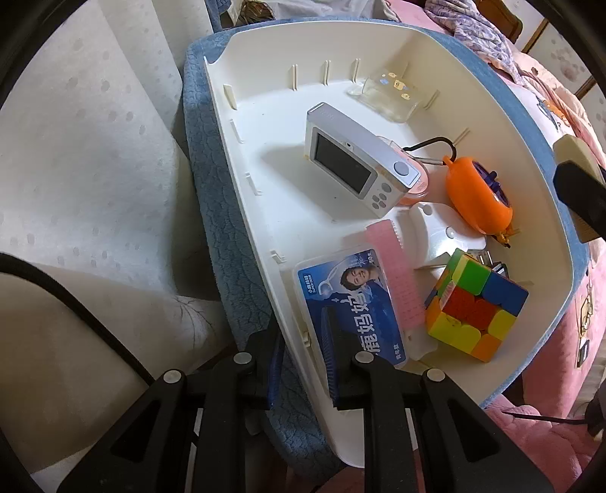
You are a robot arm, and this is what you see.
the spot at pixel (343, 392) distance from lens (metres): 0.069
